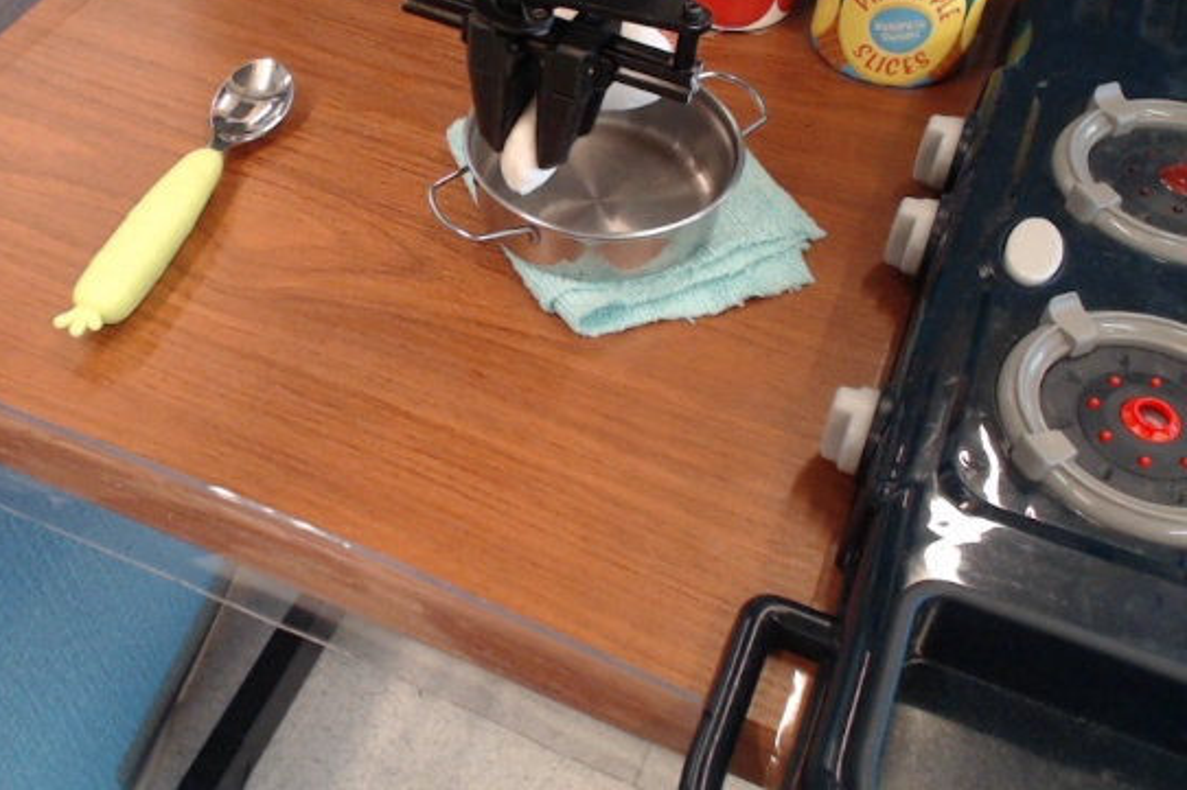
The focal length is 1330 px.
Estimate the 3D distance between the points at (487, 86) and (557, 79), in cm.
2.7
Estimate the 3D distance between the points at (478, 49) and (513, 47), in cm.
1.2
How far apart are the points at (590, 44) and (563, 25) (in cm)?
1.8
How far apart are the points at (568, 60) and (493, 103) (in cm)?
3.6
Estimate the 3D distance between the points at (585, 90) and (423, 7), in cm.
6.4
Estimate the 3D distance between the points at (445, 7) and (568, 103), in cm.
5.3
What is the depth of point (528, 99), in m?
0.46
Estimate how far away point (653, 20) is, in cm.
39.5
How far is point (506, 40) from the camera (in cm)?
42.0
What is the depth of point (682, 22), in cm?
39.2
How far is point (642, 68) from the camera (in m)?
0.41
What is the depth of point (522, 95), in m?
0.45
